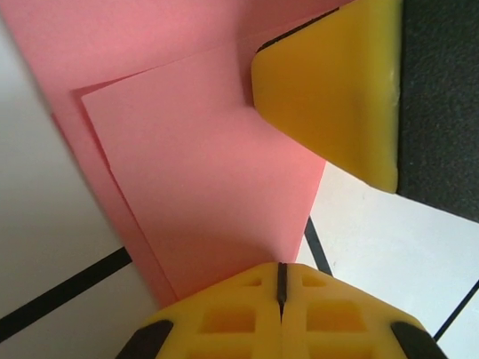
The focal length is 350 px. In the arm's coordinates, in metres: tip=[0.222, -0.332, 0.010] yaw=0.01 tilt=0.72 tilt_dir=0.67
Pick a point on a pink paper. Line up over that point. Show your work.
Pink paper: at (218, 187)
Spot straight below the gripper: (274, 277)
Offset right in the image ≈ -0.017 m
Offset up in the image ≈ 0.026 m
Image right, in the arm's axes = (cos(yaw), sin(yaw)) = (cos(0.01), sin(0.01)) = (1.000, 0.010)
Image up, in the arm's axes = (-sin(yaw), cos(yaw)) = (-0.010, 1.000)
Move = offset right · image right + offset up · image up = -0.017 · (1.000, 0.010) + 0.026 · (-0.010, 1.000) = (-0.017, 0.026) m
New position = tip + move = (0.222, -0.332) + (-0.017, 0.026) = (0.205, -0.306) m
Distance to move = √((-0.017)² + 0.026²) = 0.031 m
Lined up to begin with (within 0.02 m)? 0.031 ≥ 0.02, so no
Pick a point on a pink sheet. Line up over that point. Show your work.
Pink sheet: at (99, 11)
Spot straight below the gripper: (274, 277)
Offset right in the image ≈ -0.042 m
Offset up in the image ≈ 0.063 m
Image right, in the arm's axes = (cos(yaw), sin(yaw)) = (cos(0.01), sin(0.01)) = (1.000, 0.010)
Image up, in the arm's axes = (-sin(yaw), cos(yaw)) = (-0.010, 1.000)
Move = offset right · image right + offset up · image up = -0.042 · (1.000, 0.010) + 0.063 · (-0.010, 1.000) = (-0.043, 0.063) m
New position = tip + move = (0.222, -0.332) + (-0.043, 0.063) = (0.179, -0.269) m
Distance to move = √((-0.043)² + 0.063²) = 0.076 m
Lined up to begin with (within 0.02 m)? 0.076 ≥ 0.02, so no
